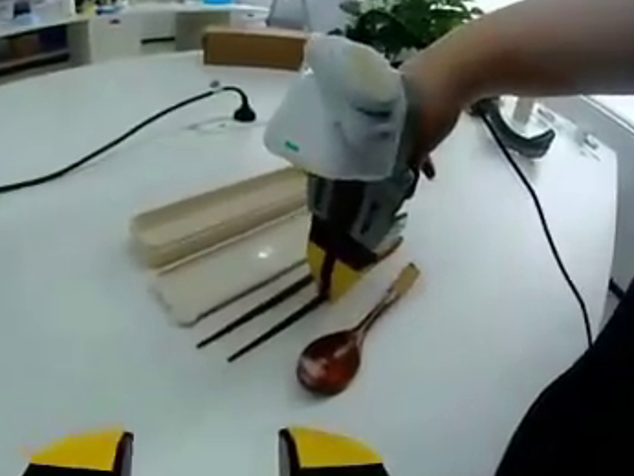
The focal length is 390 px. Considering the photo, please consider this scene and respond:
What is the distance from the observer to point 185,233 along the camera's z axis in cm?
33.4

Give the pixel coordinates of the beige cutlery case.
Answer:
[229, 264]

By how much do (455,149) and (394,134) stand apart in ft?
1.783

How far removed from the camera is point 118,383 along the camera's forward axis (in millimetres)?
216

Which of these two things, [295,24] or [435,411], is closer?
[435,411]

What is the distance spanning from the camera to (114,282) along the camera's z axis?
284mm

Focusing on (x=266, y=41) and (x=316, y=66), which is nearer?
(x=316, y=66)

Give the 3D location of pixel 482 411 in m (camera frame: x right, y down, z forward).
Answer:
(0.137, 0.128, 0.261)

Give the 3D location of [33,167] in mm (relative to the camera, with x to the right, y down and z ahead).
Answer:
(-360, -99, 399)

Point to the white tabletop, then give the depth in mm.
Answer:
(50, 306), 246 mm

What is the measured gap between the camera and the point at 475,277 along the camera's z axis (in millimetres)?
392

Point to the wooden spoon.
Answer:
(345, 346)

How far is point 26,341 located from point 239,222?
0.709ft

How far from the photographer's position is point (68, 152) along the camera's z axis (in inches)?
17.33

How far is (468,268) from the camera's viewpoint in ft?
1.321

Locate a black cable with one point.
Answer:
[65, 173]

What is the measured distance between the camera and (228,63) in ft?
3.015

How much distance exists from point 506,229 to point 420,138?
0.301 m

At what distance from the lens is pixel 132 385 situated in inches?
8.59

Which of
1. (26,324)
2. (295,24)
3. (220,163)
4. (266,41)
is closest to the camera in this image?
(26,324)

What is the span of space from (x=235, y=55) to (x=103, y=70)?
13.45 inches
